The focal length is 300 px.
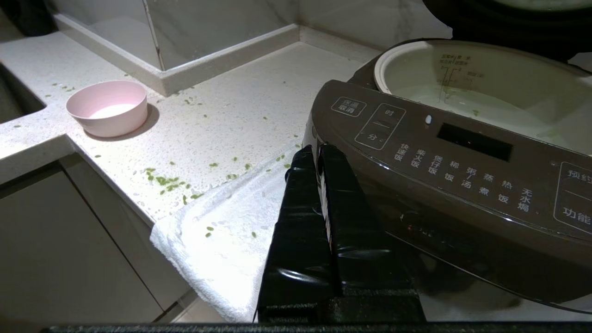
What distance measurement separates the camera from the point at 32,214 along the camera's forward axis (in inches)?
20.16

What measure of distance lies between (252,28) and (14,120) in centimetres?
48.1

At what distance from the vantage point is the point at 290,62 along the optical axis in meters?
0.71

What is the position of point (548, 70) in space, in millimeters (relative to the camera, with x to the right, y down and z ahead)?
(290, -113, 345)

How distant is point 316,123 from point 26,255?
2.098 feet

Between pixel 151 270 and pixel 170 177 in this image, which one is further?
pixel 151 270

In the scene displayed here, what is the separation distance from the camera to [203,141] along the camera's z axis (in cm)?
48.3

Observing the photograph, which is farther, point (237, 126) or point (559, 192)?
point (237, 126)

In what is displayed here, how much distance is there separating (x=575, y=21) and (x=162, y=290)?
3.548ft

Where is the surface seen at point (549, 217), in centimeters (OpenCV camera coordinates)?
(12.6, 2.5, 15.0)

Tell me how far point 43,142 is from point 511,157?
60.3 centimetres

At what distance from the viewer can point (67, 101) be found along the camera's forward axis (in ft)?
1.54

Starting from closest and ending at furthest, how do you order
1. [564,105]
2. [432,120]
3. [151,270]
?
[432,120] < [564,105] < [151,270]

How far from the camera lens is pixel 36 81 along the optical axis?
58.9cm

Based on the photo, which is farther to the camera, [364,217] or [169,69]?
[169,69]

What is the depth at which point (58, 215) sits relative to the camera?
55.0cm

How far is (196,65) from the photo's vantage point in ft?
1.95

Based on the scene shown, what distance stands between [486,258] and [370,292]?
12.4cm

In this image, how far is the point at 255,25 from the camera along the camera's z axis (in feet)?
2.25

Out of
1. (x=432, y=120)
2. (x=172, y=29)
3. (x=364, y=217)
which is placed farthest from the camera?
(x=172, y=29)

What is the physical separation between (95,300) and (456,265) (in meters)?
0.85

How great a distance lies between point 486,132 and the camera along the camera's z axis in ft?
0.62

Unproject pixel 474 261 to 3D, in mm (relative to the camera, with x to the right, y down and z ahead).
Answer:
(97, 52, 164)
